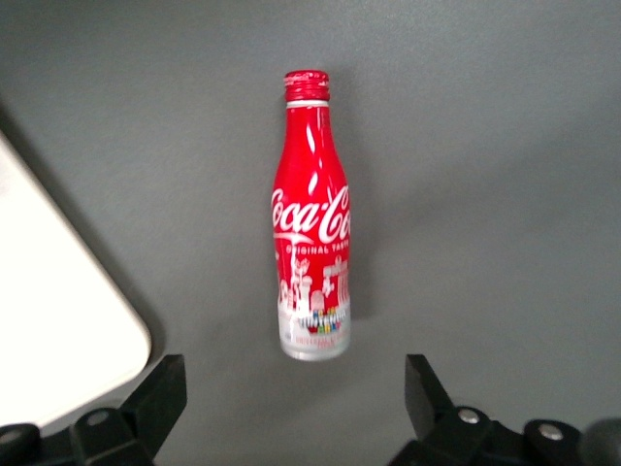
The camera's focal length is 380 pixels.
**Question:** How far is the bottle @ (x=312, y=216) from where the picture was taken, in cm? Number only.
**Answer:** 22.7

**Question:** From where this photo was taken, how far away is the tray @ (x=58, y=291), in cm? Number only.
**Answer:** 29.4

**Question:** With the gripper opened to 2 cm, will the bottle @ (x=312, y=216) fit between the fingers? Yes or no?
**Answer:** No

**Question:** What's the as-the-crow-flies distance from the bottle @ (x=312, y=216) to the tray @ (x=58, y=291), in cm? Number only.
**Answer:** 22.1

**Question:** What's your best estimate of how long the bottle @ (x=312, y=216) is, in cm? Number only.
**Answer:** 18.4

